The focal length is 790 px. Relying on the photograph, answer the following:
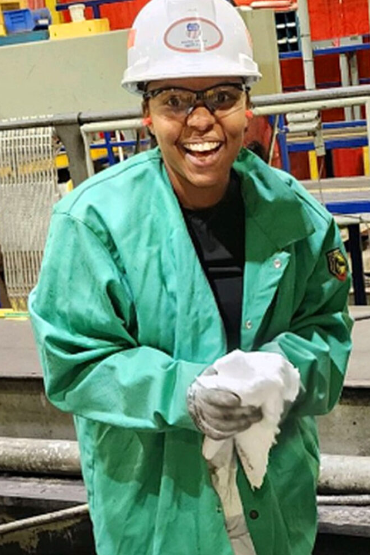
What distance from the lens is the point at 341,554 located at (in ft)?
7.91

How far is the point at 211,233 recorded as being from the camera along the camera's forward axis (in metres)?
1.46

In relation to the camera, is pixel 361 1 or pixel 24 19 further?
pixel 361 1

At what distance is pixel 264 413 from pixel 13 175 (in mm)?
2234

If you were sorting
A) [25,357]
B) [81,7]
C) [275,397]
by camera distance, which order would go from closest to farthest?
[275,397]
[25,357]
[81,7]

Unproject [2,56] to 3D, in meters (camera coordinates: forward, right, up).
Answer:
(5.21, -1.21, 1.46)

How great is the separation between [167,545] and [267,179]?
72 cm

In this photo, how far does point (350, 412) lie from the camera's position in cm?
257

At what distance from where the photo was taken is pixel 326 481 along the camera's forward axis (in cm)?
245

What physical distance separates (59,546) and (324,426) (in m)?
1.01

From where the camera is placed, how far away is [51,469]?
2767 millimetres

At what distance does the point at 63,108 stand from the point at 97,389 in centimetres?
411

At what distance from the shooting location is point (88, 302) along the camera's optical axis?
1.38 metres

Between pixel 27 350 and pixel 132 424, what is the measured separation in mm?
1859

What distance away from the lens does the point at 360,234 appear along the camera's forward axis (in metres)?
5.35

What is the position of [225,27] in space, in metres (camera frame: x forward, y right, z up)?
(1.38, 0.07, 0.44)

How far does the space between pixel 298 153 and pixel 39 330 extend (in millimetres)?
6944

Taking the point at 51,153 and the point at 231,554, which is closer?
the point at 231,554

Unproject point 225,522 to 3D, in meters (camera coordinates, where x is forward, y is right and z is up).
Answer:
(1.50, 0.08, -0.47)

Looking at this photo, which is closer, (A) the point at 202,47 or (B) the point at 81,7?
(A) the point at 202,47

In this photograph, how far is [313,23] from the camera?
8.56 m

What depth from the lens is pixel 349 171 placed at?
8.16 metres

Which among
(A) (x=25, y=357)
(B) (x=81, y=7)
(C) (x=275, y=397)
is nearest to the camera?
(C) (x=275, y=397)
